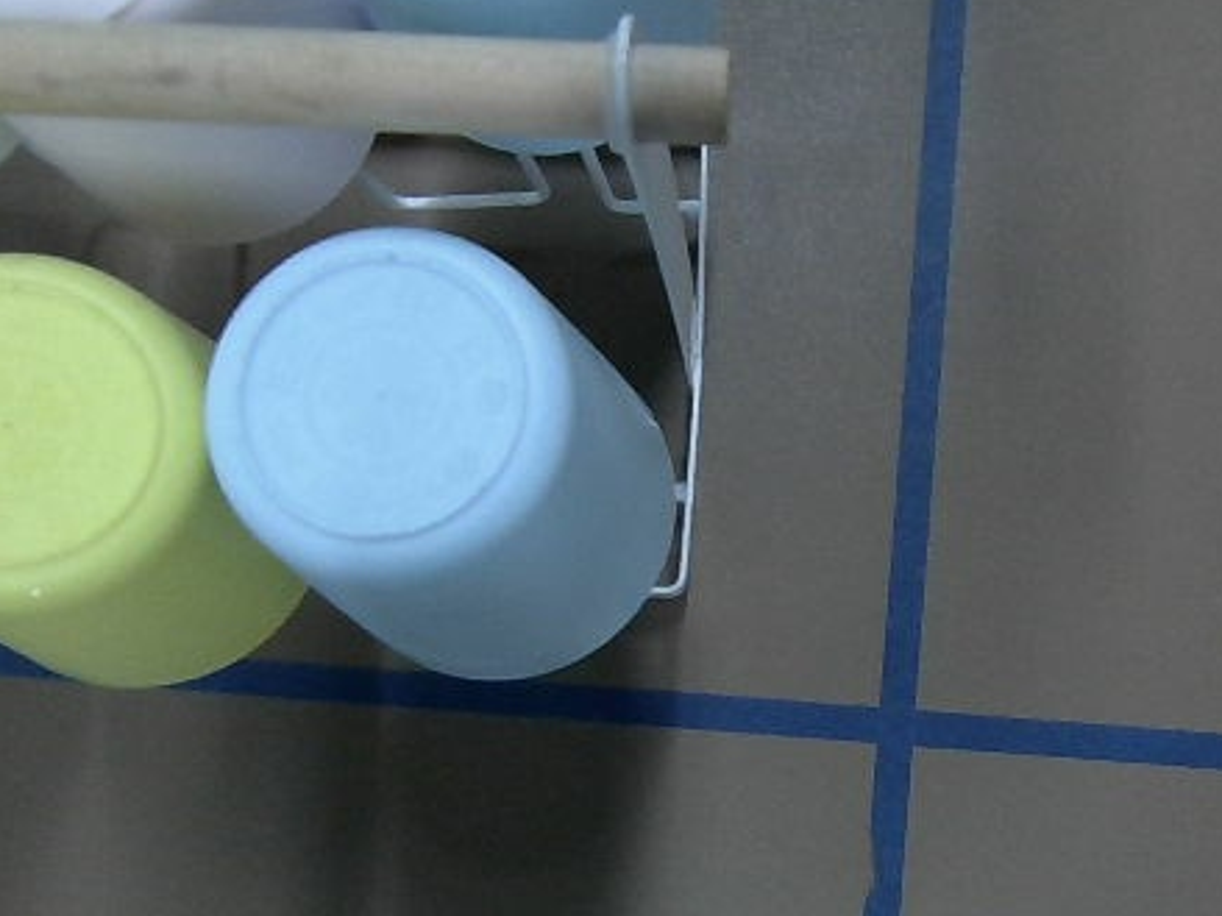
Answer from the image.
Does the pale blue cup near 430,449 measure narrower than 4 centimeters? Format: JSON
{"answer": false}

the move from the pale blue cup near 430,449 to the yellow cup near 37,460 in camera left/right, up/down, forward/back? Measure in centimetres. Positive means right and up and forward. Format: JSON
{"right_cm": -6.1, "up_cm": -0.1, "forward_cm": 0.2}

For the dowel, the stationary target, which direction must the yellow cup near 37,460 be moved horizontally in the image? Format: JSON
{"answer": "right"}

